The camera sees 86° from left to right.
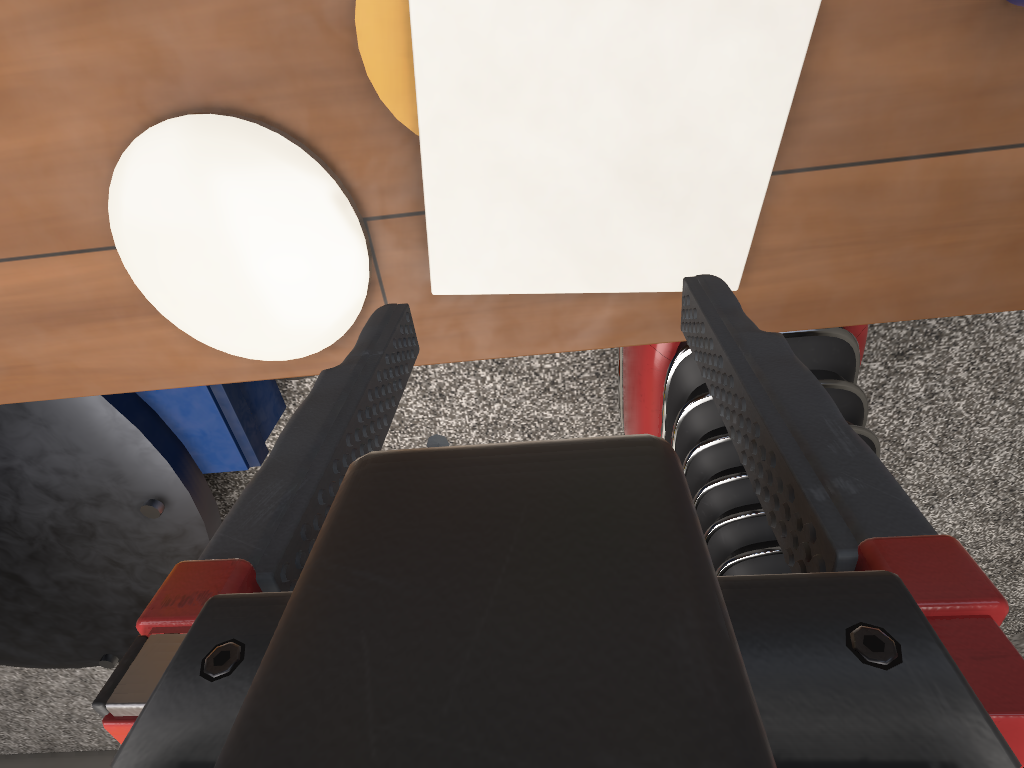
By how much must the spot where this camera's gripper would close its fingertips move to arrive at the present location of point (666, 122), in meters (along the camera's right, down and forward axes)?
(0.073, -0.120, 0.128)

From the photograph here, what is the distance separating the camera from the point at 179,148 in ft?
1.018

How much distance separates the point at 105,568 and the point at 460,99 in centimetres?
145.4

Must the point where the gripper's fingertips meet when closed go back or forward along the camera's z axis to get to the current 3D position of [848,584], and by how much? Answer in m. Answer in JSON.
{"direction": "back", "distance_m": 0.108}

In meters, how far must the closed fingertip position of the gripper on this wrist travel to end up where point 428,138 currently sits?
0.175

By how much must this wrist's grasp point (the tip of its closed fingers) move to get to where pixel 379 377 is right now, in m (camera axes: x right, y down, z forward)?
(-0.043, 0.019, -0.032)

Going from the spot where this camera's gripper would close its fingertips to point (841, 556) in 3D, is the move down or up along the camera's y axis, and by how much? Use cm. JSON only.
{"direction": "down", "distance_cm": 4.4}

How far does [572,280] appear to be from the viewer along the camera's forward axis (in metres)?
0.347

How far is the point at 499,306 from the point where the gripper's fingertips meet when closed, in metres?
0.212

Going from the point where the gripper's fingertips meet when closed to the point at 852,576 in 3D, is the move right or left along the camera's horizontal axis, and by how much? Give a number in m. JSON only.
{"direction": "right", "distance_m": 0.027}

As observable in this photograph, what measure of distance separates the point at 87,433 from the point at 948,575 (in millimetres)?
1313

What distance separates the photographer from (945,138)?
0.315m

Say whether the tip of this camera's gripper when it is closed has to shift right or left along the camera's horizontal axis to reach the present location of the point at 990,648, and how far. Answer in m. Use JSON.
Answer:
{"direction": "right", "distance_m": 0.044}

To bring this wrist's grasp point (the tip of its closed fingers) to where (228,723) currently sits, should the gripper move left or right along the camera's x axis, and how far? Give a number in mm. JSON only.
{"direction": "left", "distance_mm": 38}

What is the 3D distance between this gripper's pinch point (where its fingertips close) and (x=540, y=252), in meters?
0.178

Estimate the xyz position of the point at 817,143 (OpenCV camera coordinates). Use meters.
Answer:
(0.177, -0.139, 0.317)

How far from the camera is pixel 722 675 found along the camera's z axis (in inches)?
1.24

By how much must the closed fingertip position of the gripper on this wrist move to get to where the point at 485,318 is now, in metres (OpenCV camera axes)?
(-0.028, -0.025, 0.214)

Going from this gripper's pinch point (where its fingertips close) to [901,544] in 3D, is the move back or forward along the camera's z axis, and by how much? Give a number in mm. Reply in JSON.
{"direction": "back", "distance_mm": 95}

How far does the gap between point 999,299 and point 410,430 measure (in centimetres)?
124.8
